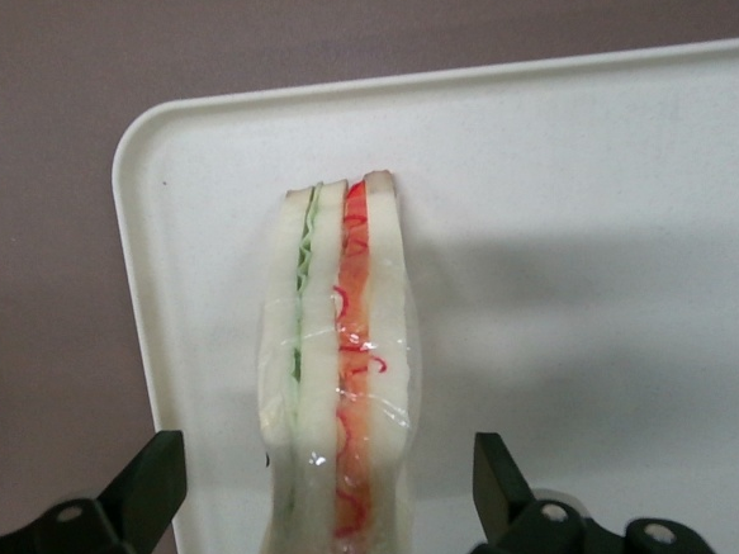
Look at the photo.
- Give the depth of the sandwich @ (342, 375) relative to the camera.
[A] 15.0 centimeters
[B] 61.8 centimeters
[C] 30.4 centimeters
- [A] 15.0 centimeters
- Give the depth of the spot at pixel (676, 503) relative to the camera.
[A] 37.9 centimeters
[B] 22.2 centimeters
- [B] 22.2 centimeters
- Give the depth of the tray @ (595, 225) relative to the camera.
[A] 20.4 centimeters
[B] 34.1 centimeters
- [A] 20.4 centimeters
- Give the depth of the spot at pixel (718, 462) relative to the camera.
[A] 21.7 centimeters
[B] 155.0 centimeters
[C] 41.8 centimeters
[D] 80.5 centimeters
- [A] 21.7 centimeters
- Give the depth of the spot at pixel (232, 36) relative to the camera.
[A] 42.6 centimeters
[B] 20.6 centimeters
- [B] 20.6 centimeters
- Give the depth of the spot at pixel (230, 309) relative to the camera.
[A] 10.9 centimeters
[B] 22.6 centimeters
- [B] 22.6 centimeters
